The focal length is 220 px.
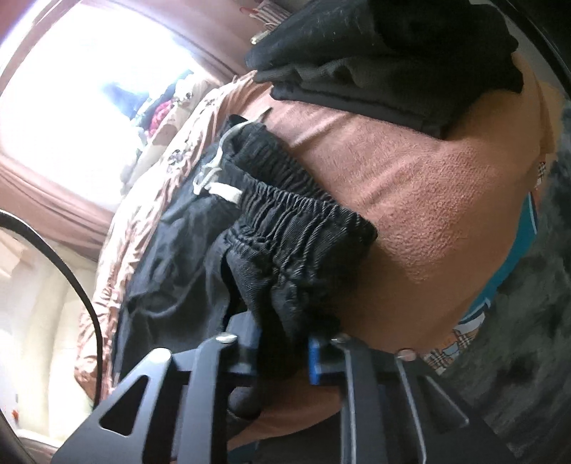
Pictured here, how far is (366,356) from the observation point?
6.4 cm

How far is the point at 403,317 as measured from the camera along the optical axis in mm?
100

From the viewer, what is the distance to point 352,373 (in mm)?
57

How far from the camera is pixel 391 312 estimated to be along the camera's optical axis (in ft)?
0.336

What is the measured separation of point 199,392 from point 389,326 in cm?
9.5

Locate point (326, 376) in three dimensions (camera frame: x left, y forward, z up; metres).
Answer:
(-0.015, 0.064, -0.046)

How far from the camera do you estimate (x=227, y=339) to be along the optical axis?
0.074m

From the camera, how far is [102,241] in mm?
1071

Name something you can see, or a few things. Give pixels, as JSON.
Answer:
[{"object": "white drawstring", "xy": [221, 186]}, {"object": "elastic waistband", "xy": [296, 221]}]

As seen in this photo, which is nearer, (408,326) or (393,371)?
(393,371)

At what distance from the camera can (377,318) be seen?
105 mm

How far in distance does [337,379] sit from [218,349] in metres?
0.043

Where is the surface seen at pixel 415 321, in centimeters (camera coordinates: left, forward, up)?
(-7.0, 9.8, -4.4)

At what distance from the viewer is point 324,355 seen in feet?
0.232

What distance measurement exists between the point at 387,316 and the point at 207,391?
0.092 meters

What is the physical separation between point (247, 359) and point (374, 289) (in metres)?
0.073
